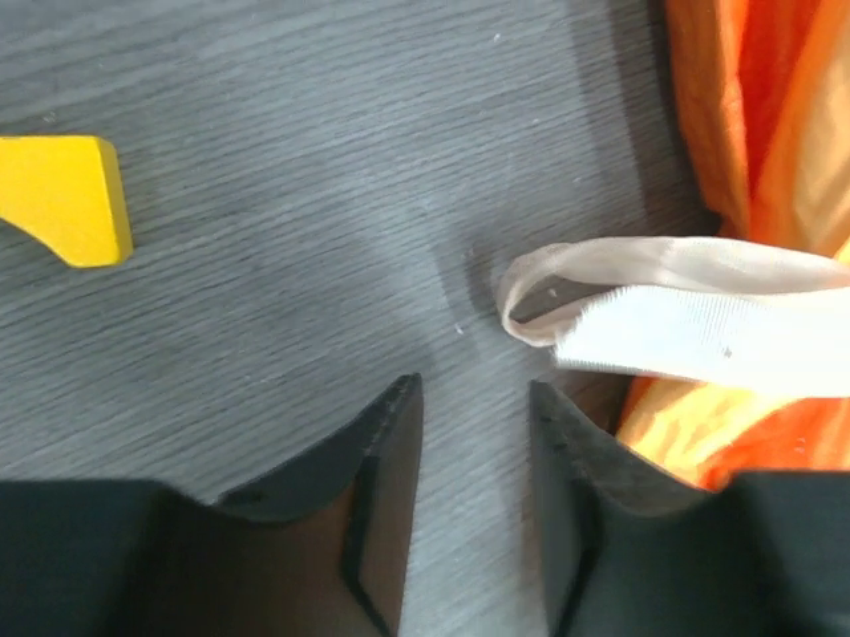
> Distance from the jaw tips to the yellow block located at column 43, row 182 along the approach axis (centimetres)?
roughly 0.5 centimetres
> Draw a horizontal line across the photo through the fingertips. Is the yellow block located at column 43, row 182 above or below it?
above
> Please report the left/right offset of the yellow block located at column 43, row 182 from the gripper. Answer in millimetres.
78 millimetres to the left
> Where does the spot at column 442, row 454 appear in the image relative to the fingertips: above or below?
below
